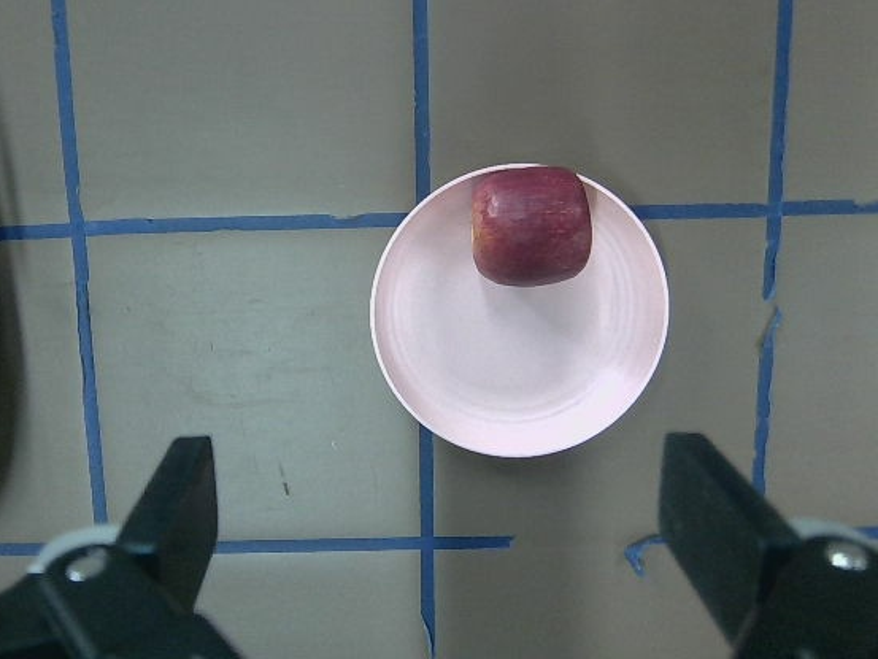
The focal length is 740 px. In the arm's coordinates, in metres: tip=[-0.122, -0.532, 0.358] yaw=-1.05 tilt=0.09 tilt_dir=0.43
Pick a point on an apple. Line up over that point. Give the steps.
Apple: pixel (531, 210)
Where the gripper would land: (408, 273)
Gap right in the picture ~ 0.071 m
Gap up in the picture ~ 0.042 m
Picture right, in the arm's axes = (cos(yaw), sin(yaw)) = (cos(-1.05), sin(-1.05)) = (0.498, -0.867)
Picture up, in the arm's axes = (-sin(yaw), cos(yaw)) = (0.867, 0.498)
Move = gap right * picture right + gap up * picture up = 0.071 * (0.498, -0.867) + 0.042 * (0.867, 0.498) = (0.072, -0.041) m
Target = tip + move = (-0.122, -0.532) + (0.072, -0.041) = (-0.050, -0.573) m
Length of the move = sqrt(0.072**2 + (-0.041)**2) = 0.083 m
Lined up already (within 0.02 m)? 0.083 >= 0.02, so no
